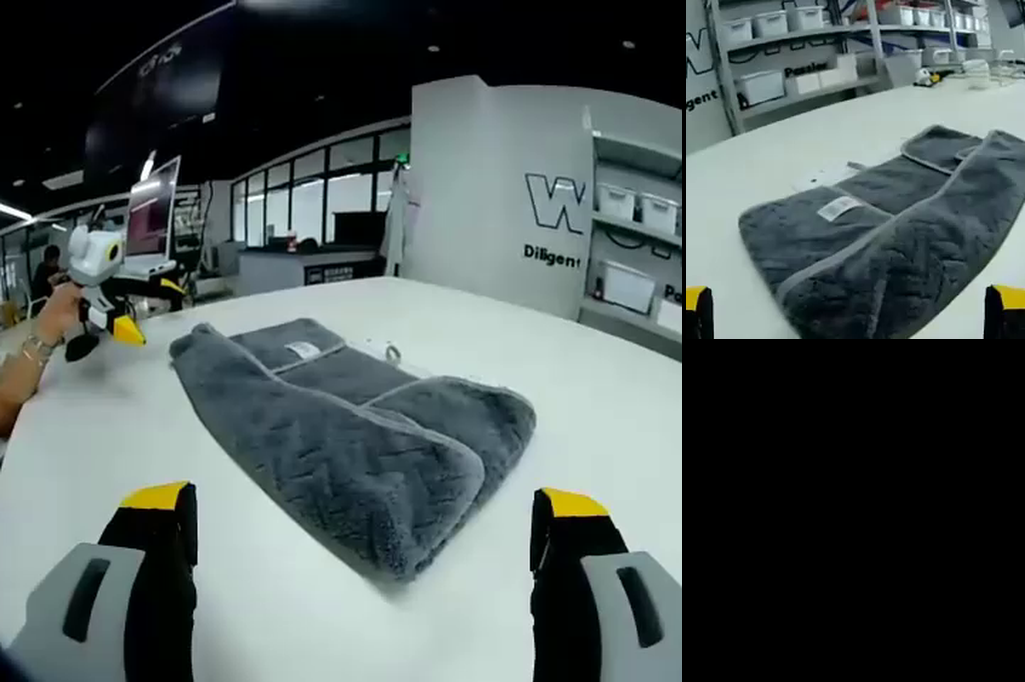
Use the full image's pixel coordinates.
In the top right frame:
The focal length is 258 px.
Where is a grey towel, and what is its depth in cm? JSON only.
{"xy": [890, 240], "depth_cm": 19.6}
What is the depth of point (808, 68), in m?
2.710
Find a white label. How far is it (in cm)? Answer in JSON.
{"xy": [840, 206], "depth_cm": 31.9}
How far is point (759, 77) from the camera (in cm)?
205.4
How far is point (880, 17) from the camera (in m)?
2.774
